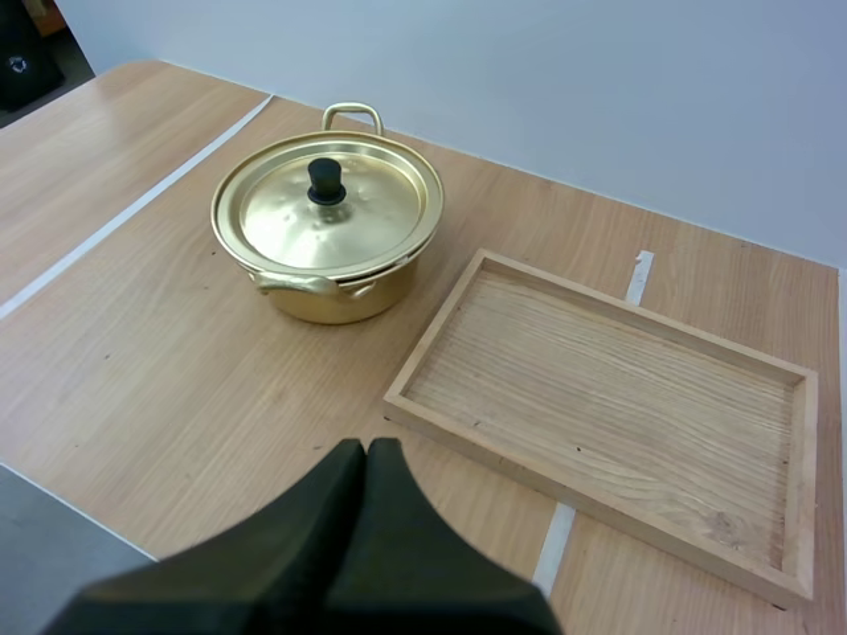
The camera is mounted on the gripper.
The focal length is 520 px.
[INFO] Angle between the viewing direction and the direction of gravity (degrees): 38
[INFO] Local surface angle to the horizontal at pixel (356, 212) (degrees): 6
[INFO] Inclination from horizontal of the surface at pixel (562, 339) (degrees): 0
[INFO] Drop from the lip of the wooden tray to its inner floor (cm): 1.6
